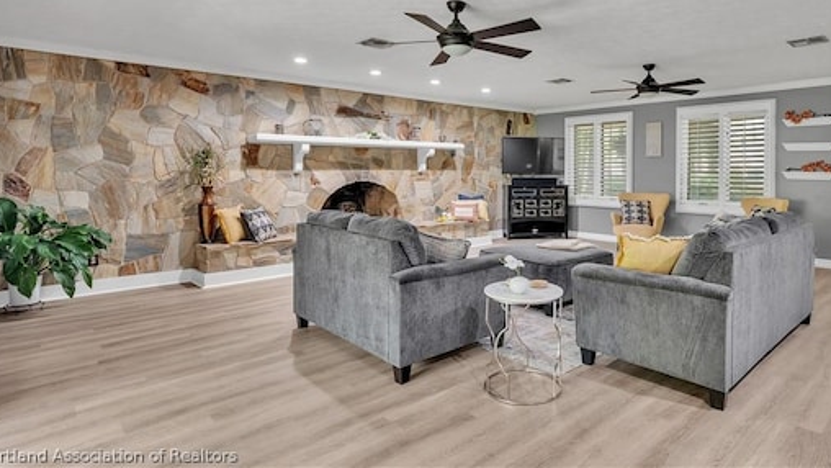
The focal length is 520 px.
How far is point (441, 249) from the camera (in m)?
3.557
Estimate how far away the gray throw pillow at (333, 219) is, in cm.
384.8
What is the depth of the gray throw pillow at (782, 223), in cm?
378.3
